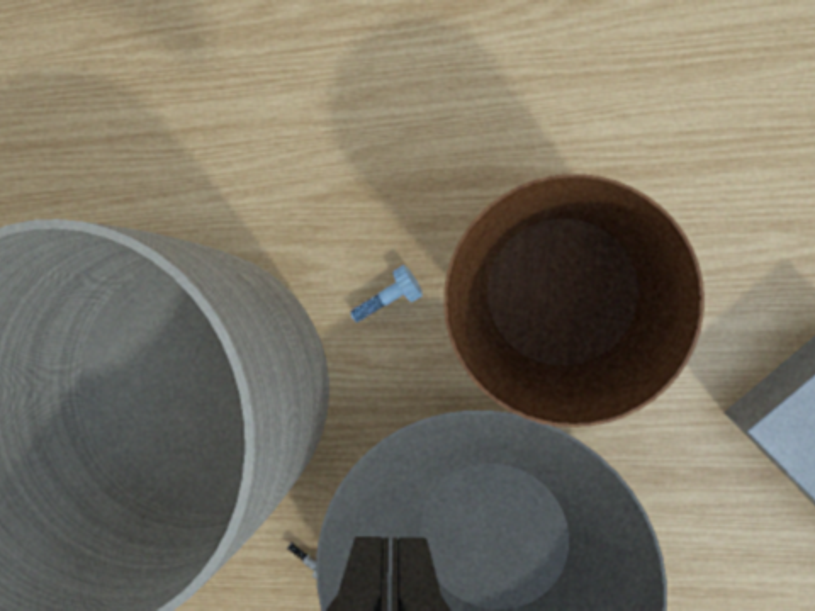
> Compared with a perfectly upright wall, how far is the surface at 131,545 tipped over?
5 deg
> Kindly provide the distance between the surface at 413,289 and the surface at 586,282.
3.5 inches
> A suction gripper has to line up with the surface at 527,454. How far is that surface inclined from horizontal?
56 deg
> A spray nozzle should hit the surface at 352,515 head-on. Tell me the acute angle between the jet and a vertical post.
61 deg
